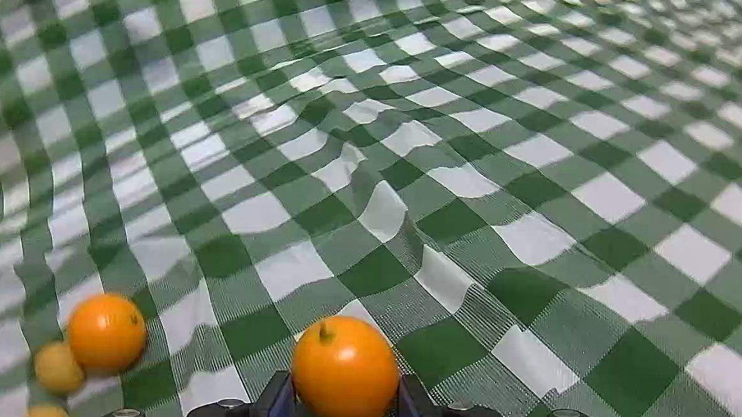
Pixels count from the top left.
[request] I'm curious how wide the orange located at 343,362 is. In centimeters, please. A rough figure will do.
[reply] 3
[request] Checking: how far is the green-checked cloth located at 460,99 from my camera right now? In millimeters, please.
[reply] 331
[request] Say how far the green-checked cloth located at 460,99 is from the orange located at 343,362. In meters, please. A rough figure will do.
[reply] 0.27
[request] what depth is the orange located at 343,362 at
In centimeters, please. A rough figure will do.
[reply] 13
